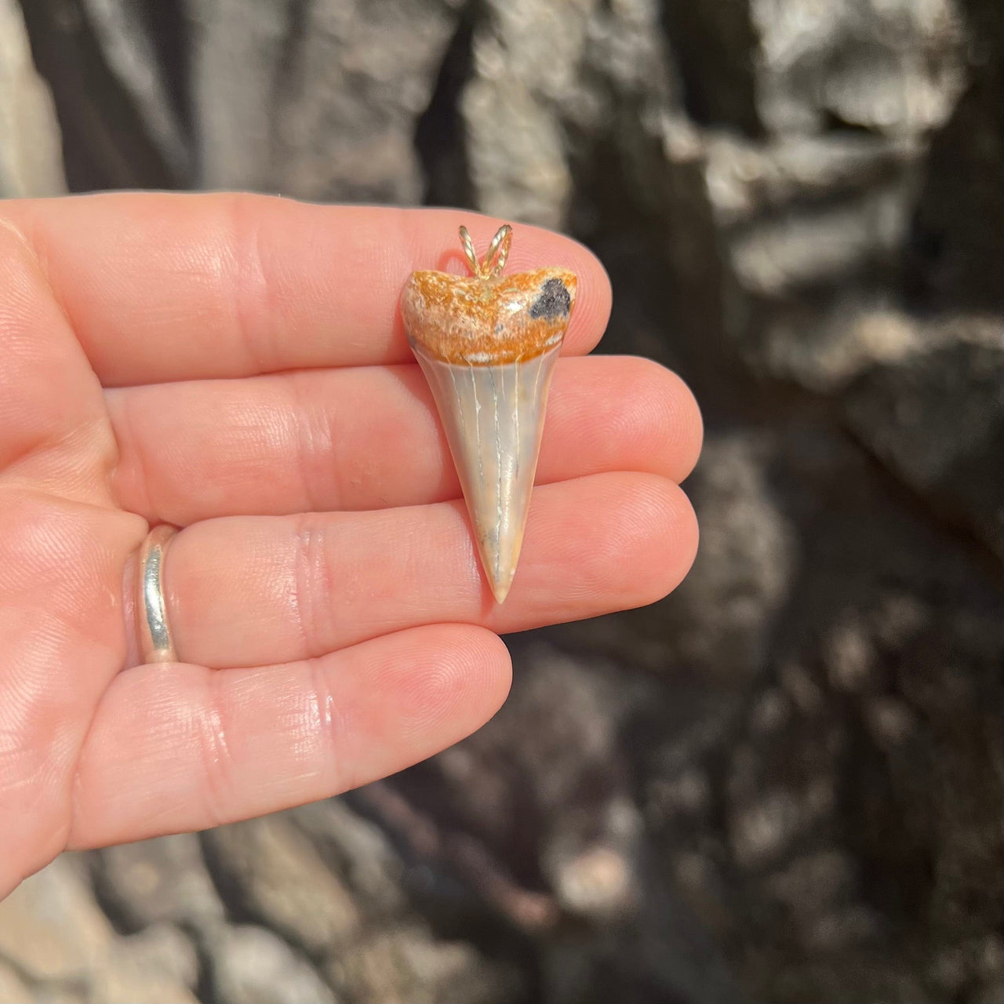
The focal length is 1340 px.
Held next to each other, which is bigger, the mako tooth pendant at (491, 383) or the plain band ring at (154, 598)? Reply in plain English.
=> I think the mako tooth pendant.
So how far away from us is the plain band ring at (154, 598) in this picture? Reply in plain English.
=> About 18.5 cm from the camera.
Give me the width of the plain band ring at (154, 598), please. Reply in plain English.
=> I'd estimate 0.4 cm.
